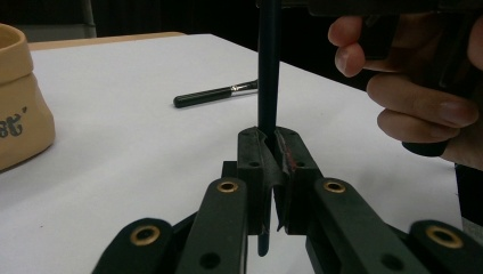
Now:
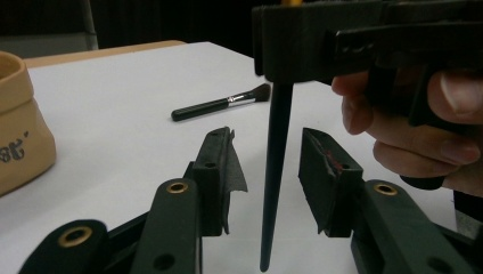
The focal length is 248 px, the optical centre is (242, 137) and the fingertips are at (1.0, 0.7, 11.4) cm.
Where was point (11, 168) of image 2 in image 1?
[9, 144]
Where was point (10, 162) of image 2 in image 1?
[8, 138]
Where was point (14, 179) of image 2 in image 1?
[11, 156]
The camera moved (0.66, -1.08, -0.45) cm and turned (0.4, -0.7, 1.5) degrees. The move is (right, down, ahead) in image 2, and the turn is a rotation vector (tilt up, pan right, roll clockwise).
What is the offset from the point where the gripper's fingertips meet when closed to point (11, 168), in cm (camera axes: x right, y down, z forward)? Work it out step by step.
In image 1: (9, 144)
Lens distortion: small
With the camera's turn undone = (9, 144) rotated by (-0.4, 0.7, -1.5) degrees = (15, 152)
Disparity in y = 152 - 168 = -16 px
Pixels from centre = 152 - 137 = 15 px
Depth = (focal length · move down - pixels from centre · move ahead) / disparity = (248 · (-1.08) - 15 · (-0.45)) / (-16) = (-267.84 - (-6.75)) / (-16) = -261.09 / (-16) = 16.3 cm
Right of the camera = (x - centre x) · depth / focal length = (11 - 242) · 16.3 / 248 = -15.2 cm
Down from the camera = (y - centre y) · depth / focal length = (168 - 137) · 16.3 / 248 = 2.0 cm
Offset = (right, down, depth) - fingertips = (-15.2, 2.0, 16.3) - (1.0, 0.7, 11.4) = (-16.2, 1.3, 4.9) cm
Would closing now pinch that exact spot? no
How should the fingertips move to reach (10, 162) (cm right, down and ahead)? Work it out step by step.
In image 1: (8, 138)
Lens distortion: small
With the camera's turn undone = (8, 138) rotated by (-0.4, 0.7, -1.5) degrees = (14, 146)
Disparity in y = 146 - 162 = -16 px
Pixels from centre = 146 - 137 = 9 px
Depth = (focal length · move down - pixels from centre · move ahead) / disparity = (248 · (-1.08) - 9 · (-0.45)) / (-16) = (-267.84 - (-4.05)) / (-16) = -263.79 / (-16) = 16.5 cm
Right of the camera = (x - centre x) · depth / focal length = (10 - 242) · 16.5 / 248 = -15.4 cm
Down from the camera = (y - centre y) · depth / focal length = (162 - 137) · 16.5 / 248 = 1.7 cm
Offset = (right, down, depth) - fingertips = (-15.4, 1.7, 16.5) - (1.0, 0.7, 11.4) = (-16.4, 1.0, 5.1) cm
Would closing now pinch that exact spot? no
